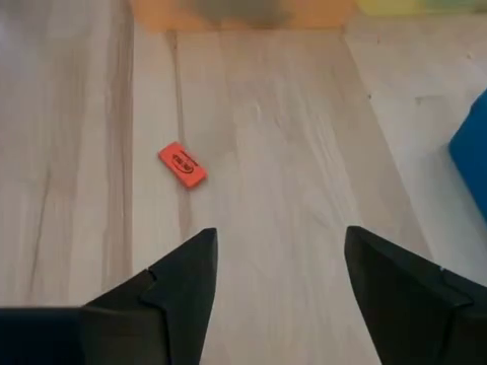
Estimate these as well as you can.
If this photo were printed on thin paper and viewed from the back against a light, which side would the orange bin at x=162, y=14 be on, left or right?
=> right
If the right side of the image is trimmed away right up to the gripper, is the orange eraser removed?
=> no
